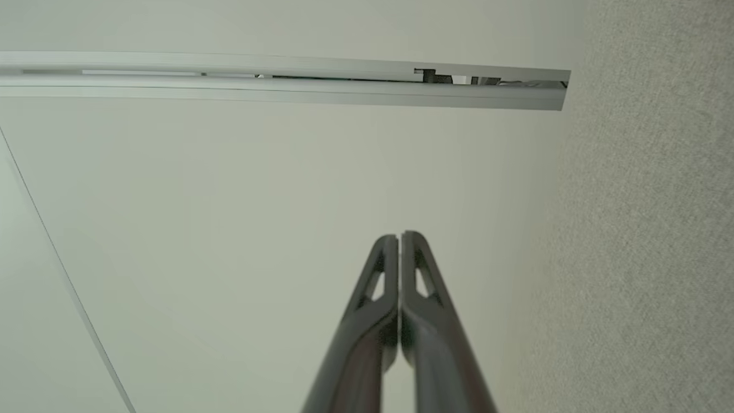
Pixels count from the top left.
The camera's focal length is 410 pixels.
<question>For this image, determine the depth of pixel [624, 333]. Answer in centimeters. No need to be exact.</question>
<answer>23 cm.</answer>
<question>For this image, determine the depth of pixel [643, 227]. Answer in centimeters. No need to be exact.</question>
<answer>22 cm.</answer>
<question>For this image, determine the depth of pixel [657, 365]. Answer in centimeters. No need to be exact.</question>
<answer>20 cm.</answer>
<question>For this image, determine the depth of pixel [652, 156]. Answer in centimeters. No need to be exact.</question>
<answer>22 cm.</answer>
